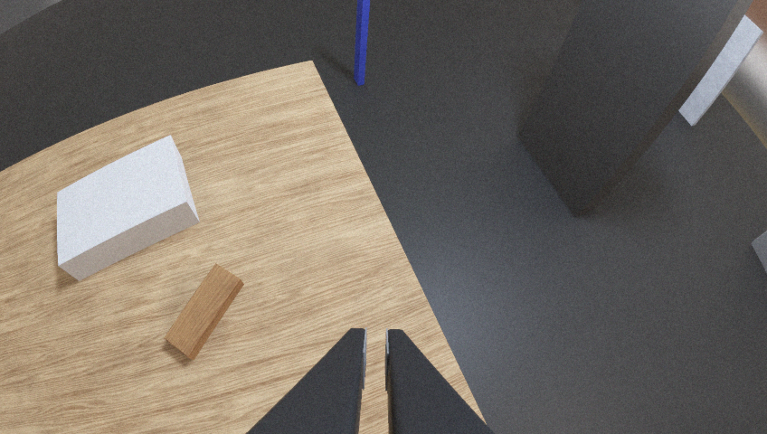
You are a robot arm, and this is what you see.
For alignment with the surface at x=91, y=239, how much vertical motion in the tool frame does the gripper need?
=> Up by 0.003 m
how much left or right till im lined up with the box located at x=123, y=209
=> Left by 0.324 m
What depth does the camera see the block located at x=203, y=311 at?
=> 0.360 m
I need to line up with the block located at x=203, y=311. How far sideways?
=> Left by 0.194 m
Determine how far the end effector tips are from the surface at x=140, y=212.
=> 0.384 m
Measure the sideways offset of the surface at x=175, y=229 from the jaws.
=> Left by 0.264 m
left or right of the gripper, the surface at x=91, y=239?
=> Left
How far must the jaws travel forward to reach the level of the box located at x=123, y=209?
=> 0.245 m
